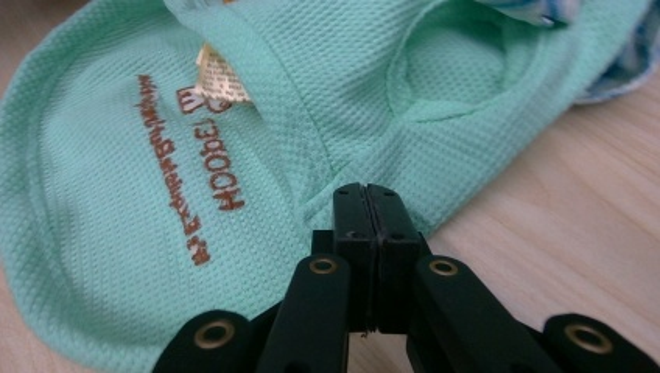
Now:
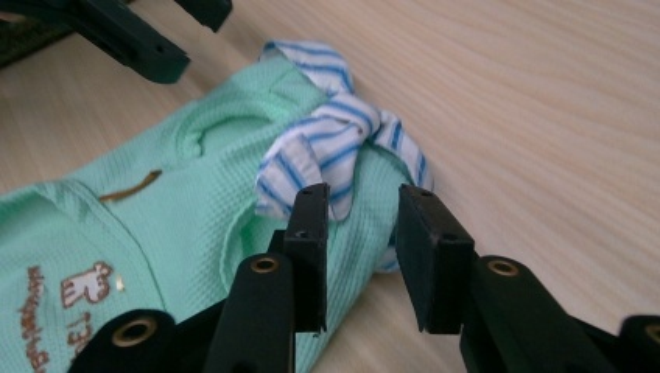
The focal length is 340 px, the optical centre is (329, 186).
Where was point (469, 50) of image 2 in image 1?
out of view
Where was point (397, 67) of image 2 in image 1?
out of view
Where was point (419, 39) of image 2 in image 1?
out of view
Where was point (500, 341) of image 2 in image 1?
on the gripper
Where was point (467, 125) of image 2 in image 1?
hidden
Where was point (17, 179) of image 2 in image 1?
out of view
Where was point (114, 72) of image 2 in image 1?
out of view
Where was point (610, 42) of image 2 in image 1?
out of view
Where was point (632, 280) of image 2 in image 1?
out of view
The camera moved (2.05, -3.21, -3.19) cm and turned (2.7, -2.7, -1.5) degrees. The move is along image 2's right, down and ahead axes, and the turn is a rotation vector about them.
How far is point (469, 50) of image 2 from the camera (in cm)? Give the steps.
Same point in image 1: out of view, so can't triangulate
Depth ≈ 20.5 cm
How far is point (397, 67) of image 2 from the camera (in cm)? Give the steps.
Same point in image 1: out of view, so can't triangulate
Depth ≈ 20.6 cm
